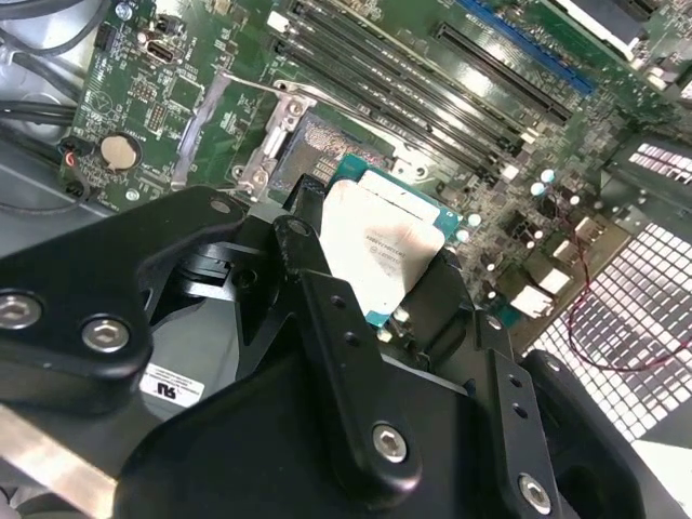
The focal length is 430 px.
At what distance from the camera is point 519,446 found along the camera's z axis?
0.08 meters

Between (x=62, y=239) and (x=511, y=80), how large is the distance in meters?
0.23

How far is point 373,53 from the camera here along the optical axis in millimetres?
229

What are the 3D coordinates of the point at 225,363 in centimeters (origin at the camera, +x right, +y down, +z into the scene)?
(-6.2, 5.6, 22.3)

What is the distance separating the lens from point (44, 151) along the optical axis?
0.27 meters

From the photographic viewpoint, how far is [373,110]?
24.4cm

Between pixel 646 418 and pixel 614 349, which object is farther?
pixel 614 349

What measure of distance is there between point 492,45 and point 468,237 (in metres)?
0.11

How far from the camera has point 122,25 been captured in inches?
8.83

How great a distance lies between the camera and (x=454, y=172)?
0.861ft

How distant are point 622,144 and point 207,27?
248 mm

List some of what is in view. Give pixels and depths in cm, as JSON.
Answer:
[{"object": "cpu", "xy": [378, 254], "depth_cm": 14.9}, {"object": "socket", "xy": [315, 146], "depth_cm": 25.1}]

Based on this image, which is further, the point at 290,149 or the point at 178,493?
the point at 290,149

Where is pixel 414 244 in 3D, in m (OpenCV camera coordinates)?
(0.024, -0.004, 0.148)

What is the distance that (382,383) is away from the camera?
7.4 cm

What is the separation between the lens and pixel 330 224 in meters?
0.14

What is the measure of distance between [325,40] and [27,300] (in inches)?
8.14

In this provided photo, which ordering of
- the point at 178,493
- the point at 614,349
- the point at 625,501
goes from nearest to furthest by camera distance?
the point at 178,493 → the point at 625,501 → the point at 614,349
